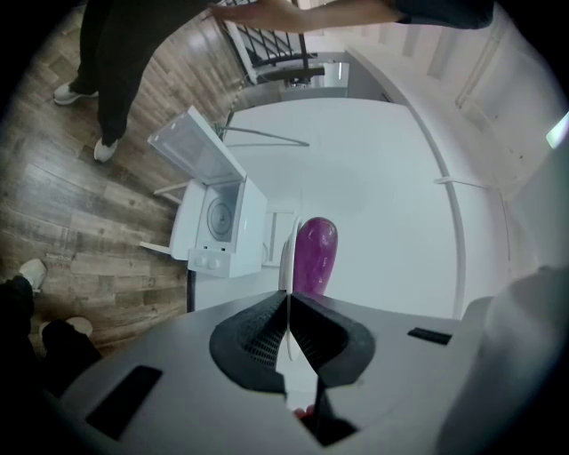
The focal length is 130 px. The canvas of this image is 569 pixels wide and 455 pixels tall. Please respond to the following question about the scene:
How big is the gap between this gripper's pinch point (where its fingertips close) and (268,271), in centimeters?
69.2

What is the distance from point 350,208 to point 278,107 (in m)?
1.213

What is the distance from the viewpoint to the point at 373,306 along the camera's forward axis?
610 mm

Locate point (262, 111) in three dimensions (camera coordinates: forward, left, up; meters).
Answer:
(1.108, 0.236, 1.172)

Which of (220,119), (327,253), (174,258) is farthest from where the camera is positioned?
(220,119)

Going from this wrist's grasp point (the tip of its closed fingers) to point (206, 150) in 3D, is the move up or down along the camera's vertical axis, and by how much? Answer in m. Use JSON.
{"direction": "up", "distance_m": 0.304}

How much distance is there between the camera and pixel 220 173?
50.4cm

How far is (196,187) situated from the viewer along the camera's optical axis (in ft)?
1.755

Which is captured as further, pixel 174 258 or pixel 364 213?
pixel 364 213

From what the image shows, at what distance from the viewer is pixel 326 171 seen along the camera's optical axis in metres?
0.833

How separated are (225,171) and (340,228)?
655mm

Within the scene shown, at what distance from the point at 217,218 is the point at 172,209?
0.436m

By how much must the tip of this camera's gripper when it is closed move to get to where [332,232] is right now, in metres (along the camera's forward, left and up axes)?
(0.016, -0.038, 0.048)

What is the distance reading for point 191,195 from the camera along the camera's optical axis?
0.514 m

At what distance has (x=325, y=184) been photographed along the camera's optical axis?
2.669ft

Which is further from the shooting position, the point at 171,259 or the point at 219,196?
the point at 171,259

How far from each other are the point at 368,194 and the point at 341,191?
0.172 m

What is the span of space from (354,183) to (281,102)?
3.823ft

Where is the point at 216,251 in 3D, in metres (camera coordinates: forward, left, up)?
(0.481, 0.269, -0.095)

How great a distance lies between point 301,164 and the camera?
2.876ft

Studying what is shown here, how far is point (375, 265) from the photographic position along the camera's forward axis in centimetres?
65.8

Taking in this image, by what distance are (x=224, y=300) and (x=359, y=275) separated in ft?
2.773

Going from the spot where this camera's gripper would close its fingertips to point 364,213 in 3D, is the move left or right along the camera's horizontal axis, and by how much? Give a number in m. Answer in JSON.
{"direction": "right", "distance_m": 0.462}

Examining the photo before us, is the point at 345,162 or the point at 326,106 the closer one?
the point at 345,162

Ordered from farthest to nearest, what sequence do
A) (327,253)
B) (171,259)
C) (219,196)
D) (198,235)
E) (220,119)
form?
(220,119) > (171,259) > (219,196) > (198,235) > (327,253)

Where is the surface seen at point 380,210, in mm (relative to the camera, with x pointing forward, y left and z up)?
(714, -577, 99)

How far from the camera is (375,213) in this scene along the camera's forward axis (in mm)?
717
